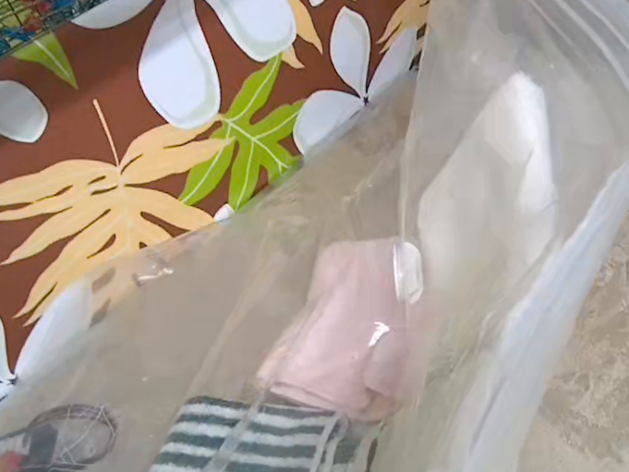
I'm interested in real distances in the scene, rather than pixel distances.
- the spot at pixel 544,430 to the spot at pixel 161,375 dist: 35.8 cm
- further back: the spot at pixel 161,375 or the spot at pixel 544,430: The spot at pixel 161,375
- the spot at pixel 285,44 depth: 75.5 cm
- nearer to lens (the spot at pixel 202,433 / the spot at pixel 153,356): The spot at pixel 202,433
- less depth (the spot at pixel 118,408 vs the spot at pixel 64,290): The spot at pixel 118,408
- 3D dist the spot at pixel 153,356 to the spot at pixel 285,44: 35.6 cm
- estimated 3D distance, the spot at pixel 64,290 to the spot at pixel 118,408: 15.3 cm
